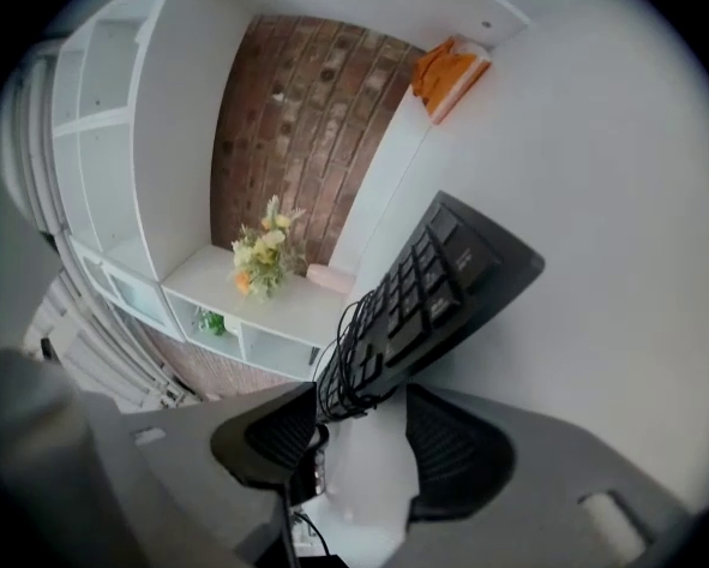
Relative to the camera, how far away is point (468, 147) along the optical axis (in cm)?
16.1

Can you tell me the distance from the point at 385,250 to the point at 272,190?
0.431 metres

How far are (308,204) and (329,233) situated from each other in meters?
0.114

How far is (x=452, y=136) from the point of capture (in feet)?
0.662

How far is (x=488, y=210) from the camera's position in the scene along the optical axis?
11.6 cm

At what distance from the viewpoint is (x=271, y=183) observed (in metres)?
0.498

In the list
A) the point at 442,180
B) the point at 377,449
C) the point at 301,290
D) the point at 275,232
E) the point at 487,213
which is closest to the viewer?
the point at 487,213

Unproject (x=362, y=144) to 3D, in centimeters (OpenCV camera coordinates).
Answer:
(2.0, -38.0, 42.8)

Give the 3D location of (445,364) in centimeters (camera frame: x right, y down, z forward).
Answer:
(6.5, 5.7, 11.3)

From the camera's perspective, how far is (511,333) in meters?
0.075

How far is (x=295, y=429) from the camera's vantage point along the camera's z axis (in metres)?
0.071

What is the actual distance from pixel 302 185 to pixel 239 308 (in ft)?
1.285

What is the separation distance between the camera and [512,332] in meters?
0.075

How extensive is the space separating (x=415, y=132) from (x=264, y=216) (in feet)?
1.671

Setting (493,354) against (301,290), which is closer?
(493,354)

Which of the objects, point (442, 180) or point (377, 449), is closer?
point (377, 449)

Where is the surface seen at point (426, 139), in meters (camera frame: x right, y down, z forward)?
(0.146, -0.303, 0.308)

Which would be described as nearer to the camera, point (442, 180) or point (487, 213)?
point (487, 213)

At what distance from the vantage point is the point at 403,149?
1.164ft

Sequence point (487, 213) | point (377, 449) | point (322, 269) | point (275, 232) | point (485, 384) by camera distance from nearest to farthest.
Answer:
1. point (485, 384)
2. point (487, 213)
3. point (377, 449)
4. point (275, 232)
5. point (322, 269)

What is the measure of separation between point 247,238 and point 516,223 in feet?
1.530

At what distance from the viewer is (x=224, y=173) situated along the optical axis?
47.3 centimetres

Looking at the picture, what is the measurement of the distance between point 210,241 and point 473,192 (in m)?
0.739
